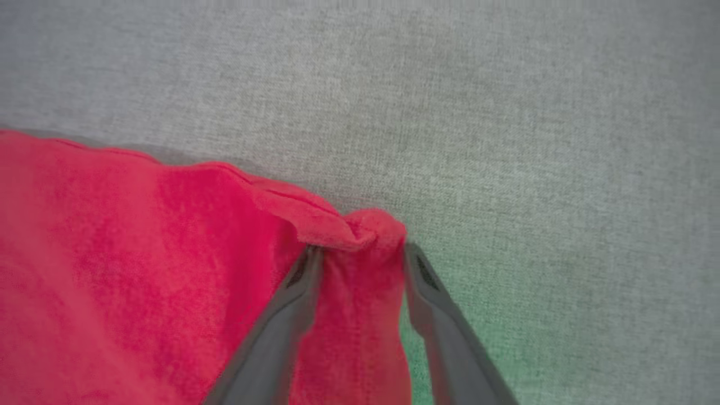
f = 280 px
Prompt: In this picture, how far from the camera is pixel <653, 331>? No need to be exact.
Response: 11 cm

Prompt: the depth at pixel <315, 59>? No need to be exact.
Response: 13 cm

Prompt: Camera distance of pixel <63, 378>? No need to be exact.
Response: 10 cm

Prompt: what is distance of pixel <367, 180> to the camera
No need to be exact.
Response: 11 cm

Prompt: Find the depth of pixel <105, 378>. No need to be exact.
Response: 10 cm

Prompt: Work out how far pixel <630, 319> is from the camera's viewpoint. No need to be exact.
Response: 11 cm

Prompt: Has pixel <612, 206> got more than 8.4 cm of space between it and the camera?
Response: yep

